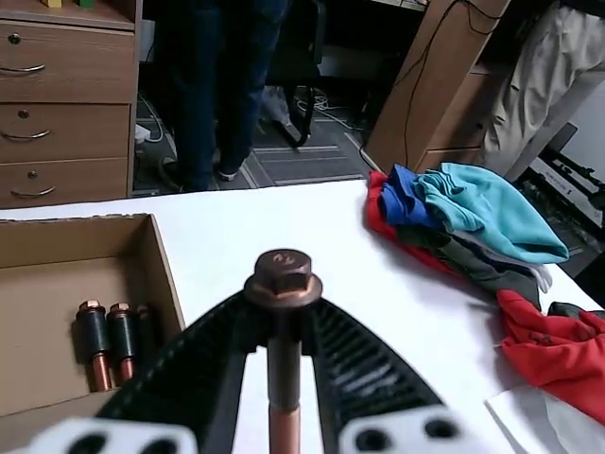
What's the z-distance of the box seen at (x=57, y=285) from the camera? The depth is 14.5 inches.
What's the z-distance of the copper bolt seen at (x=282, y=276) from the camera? The depth is 4.7 inches.
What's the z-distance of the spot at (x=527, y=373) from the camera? The depth is 15.7 inches.
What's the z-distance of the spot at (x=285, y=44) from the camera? The depth is 78.4 inches.
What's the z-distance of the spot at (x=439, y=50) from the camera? The depth is 76.6 inches.
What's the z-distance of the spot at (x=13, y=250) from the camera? The depth is 14.1 inches.
